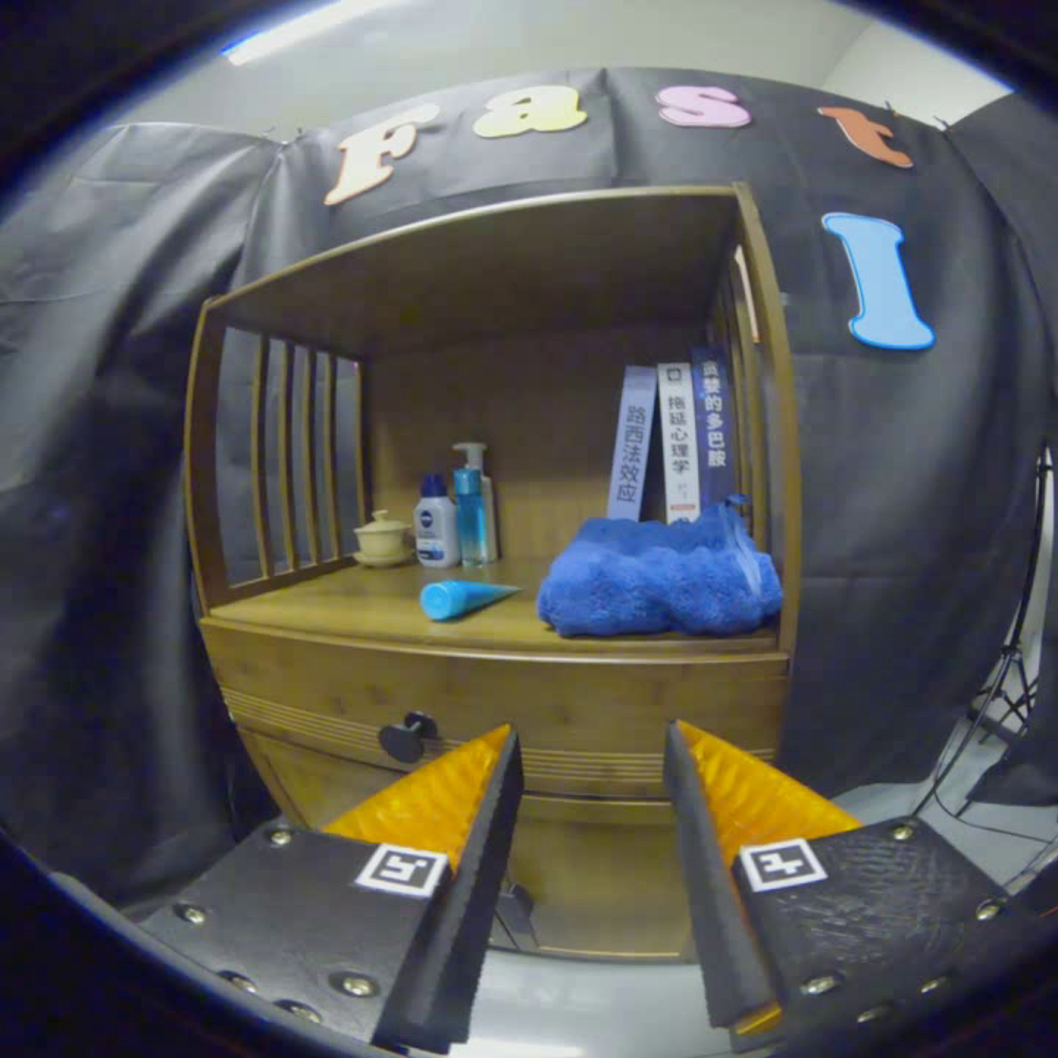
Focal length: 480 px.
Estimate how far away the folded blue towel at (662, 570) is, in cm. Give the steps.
Actual size ≈ 15.4 cm
Endpoints: (548, 572), (774, 569)
Size in pixels = √((774 - 548)² + (572 - 569)²) = 226 px
Distance = focal length · actual size / size in pixels = 480 · 15.4 / 226 = 32.7 cm
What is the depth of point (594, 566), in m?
0.328
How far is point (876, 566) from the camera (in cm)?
68.8
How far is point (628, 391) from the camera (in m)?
0.479
